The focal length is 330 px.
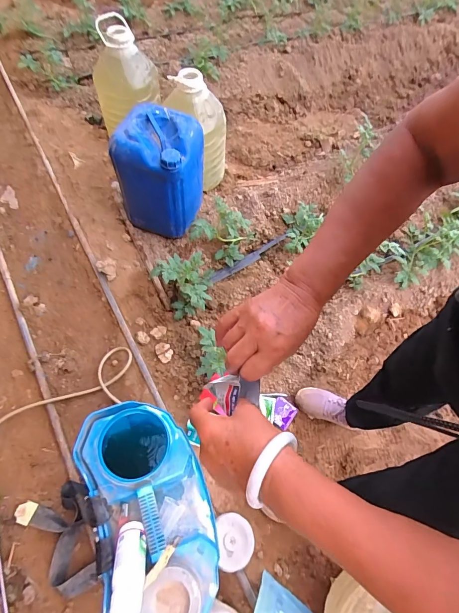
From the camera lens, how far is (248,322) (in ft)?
1.259

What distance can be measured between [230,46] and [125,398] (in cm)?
228.1

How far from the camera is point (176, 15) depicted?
7.136 ft

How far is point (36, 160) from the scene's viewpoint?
4.851 feet

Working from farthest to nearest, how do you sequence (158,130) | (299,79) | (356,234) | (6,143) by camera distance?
(299,79) → (6,143) → (158,130) → (356,234)

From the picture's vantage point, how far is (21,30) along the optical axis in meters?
1.809

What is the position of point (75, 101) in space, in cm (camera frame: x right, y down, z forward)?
(-78.9, -105.2, 170.5)

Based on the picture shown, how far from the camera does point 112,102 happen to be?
4.565 feet

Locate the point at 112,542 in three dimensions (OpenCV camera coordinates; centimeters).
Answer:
(-18.6, 37.4, 52.6)

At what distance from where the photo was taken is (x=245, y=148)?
1.770 m

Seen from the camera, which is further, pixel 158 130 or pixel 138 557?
pixel 158 130

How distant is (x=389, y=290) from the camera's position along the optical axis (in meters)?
1.280

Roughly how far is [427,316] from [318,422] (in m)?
0.636

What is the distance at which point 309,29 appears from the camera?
225.5 centimetres

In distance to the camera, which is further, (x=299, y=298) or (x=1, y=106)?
(x=1, y=106)

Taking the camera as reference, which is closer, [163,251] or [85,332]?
[85,332]

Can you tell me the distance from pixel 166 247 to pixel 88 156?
550 millimetres

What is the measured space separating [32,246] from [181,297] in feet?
2.095

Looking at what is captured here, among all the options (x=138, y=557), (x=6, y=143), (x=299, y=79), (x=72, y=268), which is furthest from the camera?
(x=299, y=79)

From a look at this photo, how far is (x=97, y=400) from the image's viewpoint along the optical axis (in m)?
1.046

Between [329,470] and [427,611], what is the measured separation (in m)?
0.911

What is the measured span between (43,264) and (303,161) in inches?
53.05

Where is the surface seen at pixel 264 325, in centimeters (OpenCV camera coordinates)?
(3.9, 2.1, 37.2)
